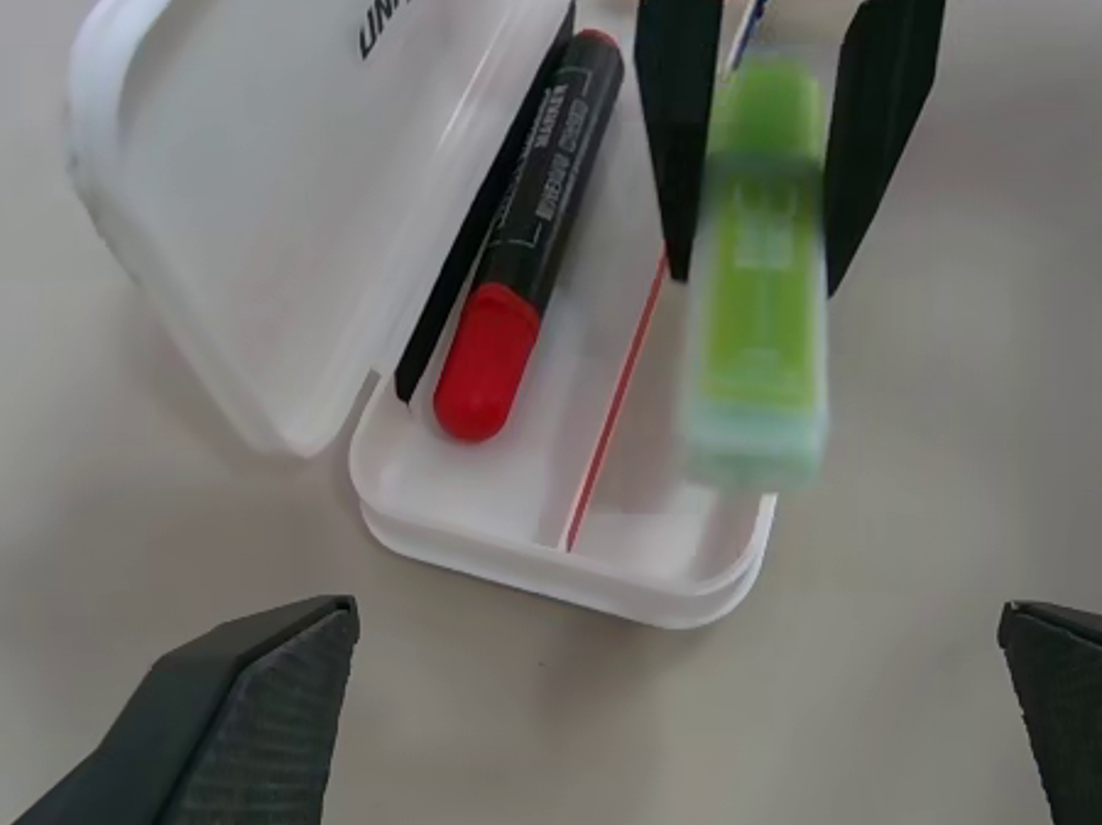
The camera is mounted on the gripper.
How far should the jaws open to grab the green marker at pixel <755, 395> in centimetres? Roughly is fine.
2 centimetres
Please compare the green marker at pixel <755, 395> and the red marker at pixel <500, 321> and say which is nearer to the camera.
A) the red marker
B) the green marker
B
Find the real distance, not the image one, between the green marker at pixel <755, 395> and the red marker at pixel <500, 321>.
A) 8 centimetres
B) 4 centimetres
A
